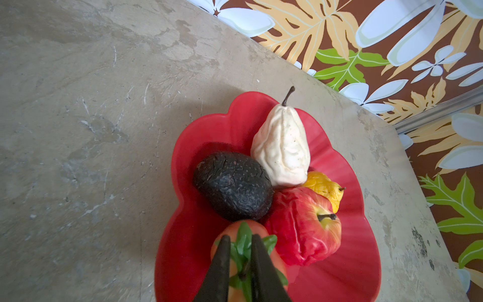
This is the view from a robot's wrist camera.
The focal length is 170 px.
Question: Give the vector from the gripper fingertips to the red apple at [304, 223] in mm, in the camera frame with x forward, y right, z down.
Answer: 48, 55, 8

Question: In the camera frame (x forward, y right, z down), what are the coordinates of the avocado if the origin is placed at the point where the gripper's fingertips meet? Use mm.
Answer: 41, -7, -29

